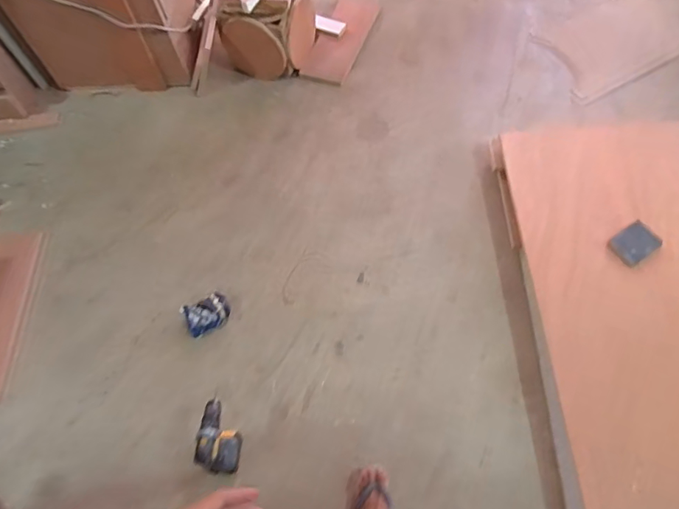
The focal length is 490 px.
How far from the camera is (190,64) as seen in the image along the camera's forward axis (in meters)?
2.257

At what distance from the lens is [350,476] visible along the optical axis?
1.351 meters

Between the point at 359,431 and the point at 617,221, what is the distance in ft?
3.506

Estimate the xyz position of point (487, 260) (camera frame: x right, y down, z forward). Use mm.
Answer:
(518, 21, 1682)

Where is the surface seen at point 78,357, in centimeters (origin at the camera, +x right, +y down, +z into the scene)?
(-85.5, 34.5, 167.7)

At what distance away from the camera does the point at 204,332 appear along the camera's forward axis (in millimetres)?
1627

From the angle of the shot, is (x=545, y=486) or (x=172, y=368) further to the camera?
(x=172, y=368)

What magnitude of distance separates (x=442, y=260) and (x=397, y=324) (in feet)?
0.952

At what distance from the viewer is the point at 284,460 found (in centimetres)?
143.3

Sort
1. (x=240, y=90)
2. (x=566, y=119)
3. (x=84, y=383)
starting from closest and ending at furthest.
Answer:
1. (x=84, y=383)
2. (x=566, y=119)
3. (x=240, y=90)

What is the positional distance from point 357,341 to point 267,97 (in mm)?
1180

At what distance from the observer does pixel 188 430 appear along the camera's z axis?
1516mm

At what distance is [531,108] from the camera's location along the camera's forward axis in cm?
205.6

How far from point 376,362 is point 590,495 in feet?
2.292

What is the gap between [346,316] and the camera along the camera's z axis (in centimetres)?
162.4

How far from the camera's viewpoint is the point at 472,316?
1591mm

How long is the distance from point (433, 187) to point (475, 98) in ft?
1.429

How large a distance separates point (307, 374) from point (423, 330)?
403mm

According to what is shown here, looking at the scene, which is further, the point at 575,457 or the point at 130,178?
the point at 130,178

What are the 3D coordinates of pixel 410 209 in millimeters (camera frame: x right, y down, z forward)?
(265, -163, 1823)

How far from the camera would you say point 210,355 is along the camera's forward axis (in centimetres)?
160.2

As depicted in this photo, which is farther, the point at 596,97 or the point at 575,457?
the point at 596,97

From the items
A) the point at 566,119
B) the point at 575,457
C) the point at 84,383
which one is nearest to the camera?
the point at 575,457
